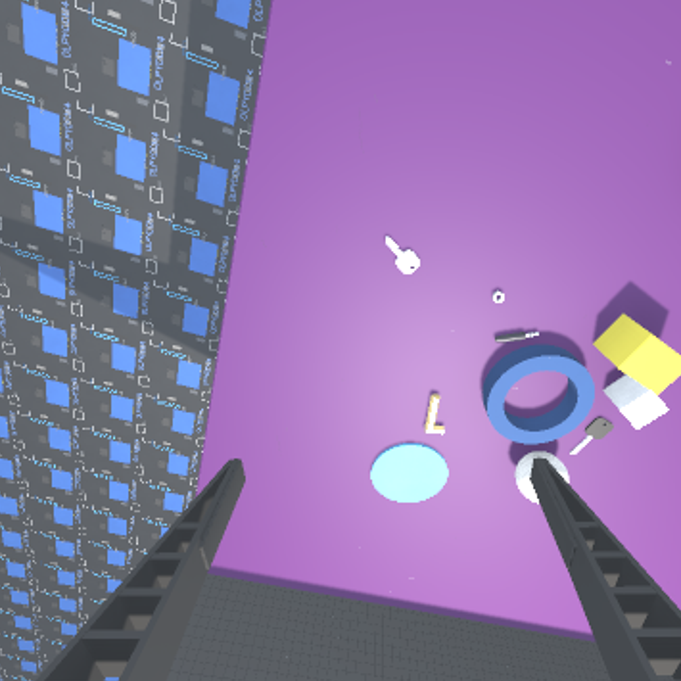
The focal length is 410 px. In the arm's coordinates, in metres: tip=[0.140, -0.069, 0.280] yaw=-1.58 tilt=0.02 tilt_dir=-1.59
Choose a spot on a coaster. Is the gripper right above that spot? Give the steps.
Coaster: pixel (409, 472)
Spot straight below the gripper: (382, 247)
Gap right in the image ≈ 0.029 m
Gap up in the image ≈ -0.269 m
Image right, in the arm's axes = (cos(yaw), sin(yaw)) = (cos(-1.58), sin(-1.58)) = (-0.009, -1.000)
Image up, in the arm's axes = (-sin(yaw), cos(yaw)) = (1.000, -0.009)
Move = gap right × image right + gap up × image up = 0.029 × (-0.009, -1.000) + (-0.269) × (1.000, -0.009) = (-0.269, -0.027) m
Target = tip + move = (0.140, -0.069) + (-0.269, -0.027) = (-0.129, -0.096) m
Distance to move = √((-0.269)² + (-0.027)²) = 0.270 m
Lined up (within 0.02 m)? 0.270 ≥ 0.02, so no
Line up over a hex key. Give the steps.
Hex key: pixel (432, 415)
Spot straight below the gripper: (382, 247)
Gap right in the image ≈ 0.053 m
Gap up in the image ≈ -0.182 m
Image right, in the arm's axes = (cos(yaw), sin(yaw)) = (cos(-1.58), sin(-1.58)) = (-0.009, -1.000)
Image up, in the arm's axes = (-sin(yaw), cos(yaw)) = (1.000, -0.009)
Move = gap right × image right + gap up × image up = 0.053 × (-0.009, -1.000) + (-0.182) × (1.000, -0.009) = (-0.182, -0.051) m
Target = tip + move = (0.140, -0.069) + (-0.182, -0.051) = (-0.042, -0.120) m
Distance to move = √((-0.182)² + (-0.051)²) = 0.189 m
Lined up already (within 0.02 m)? 0.189 ≥ 0.02, so no
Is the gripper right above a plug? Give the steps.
Plug: pixel (515, 336)
Spot straight below the gripper: (382, 247)
Gap right in the image ≈ 0.130 m
Gap up in the image ≈ -0.088 m
Image right, in the arm's axes = (cos(yaw), sin(yaw)) = (cos(-1.58), sin(-1.58)) = (-0.009, -1.000)
Image up, in the arm's axes = (-sin(yaw), cos(yaw)) = (1.000, -0.009)
Move = gap right × image right + gap up × image up = 0.130 × (-0.009, -1.000) + (-0.088) × (1.000, -0.009) = (-0.089, -0.129) m
Target = tip + move = (0.140, -0.069) + (-0.089, -0.129) = (0.051, -0.198) m
Distance to move = √((-0.089)² + (-0.129)²) = 0.157 m
Lined up (within 0.02 m)? 0.157 ≥ 0.02, so no
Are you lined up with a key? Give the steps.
Key: pixel (403, 258)
Spot straight below the gripper: (382, 247)
Gap right in the image ≈ 0.019 m
Gap up in the image ≈ -0.009 m
Image right, in the arm's axes = (cos(yaw), sin(yaw)) = (cos(-1.58), sin(-1.58)) = (-0.009, -1.000)
Image up, in the arm's axes = (-sin(yaw), cos(yaw)) = (1.000, -0.009)
Move = gap right × image right + gap up × image up = 0.019 × (-0.009, -1.000) + (-0.009) × (1.000, -0.009) = (-0.009, -0.019) m
Target = tip + move = (0.140, -0.069) + (-0.009, -0.019) = (0.131, -0.088) m
Distance to move = √((-0.009)² + (-0.019)²) = 0.021 m
Lined up (within 0.02 m)? 0.021 ≥ 0.02, so no
